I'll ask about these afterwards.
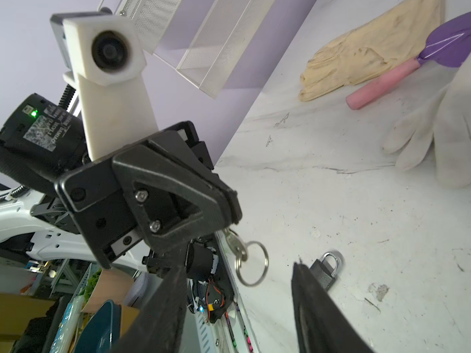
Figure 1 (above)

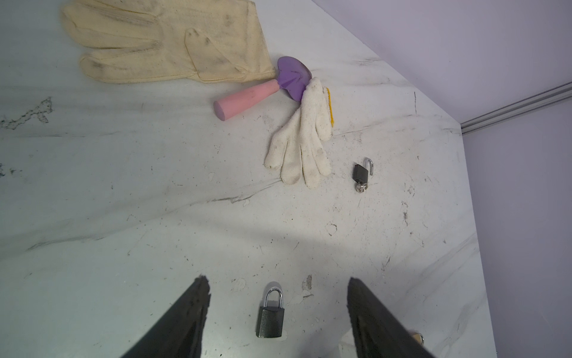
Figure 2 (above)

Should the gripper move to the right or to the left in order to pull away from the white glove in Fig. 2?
right
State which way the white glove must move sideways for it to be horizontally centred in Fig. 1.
left
